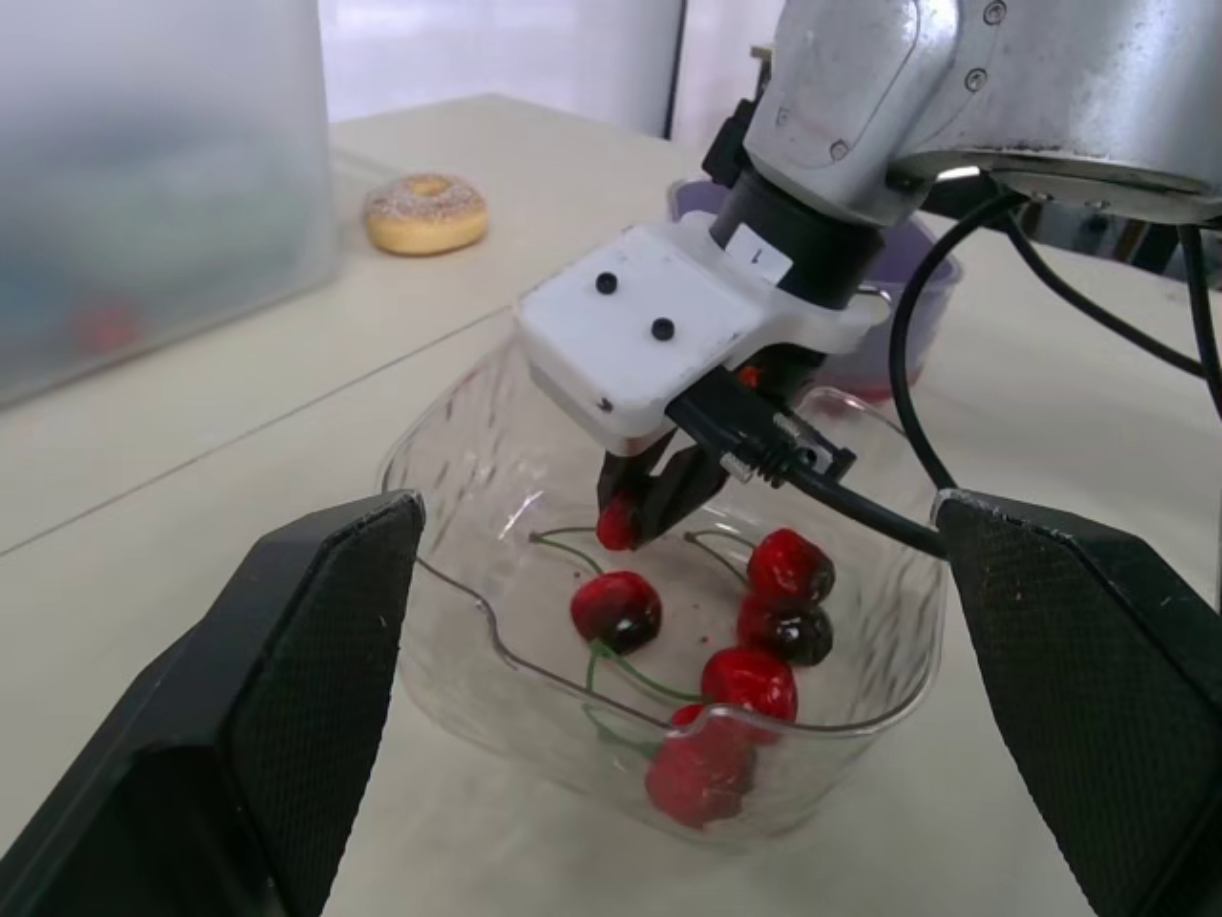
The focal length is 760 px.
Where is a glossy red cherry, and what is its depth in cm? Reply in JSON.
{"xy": [617, 606], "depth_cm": 25.3}
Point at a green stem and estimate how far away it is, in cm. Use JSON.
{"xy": [537, 539], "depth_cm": 29.4}
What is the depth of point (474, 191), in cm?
53.9
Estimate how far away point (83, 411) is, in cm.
35.1
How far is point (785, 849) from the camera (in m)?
0.212
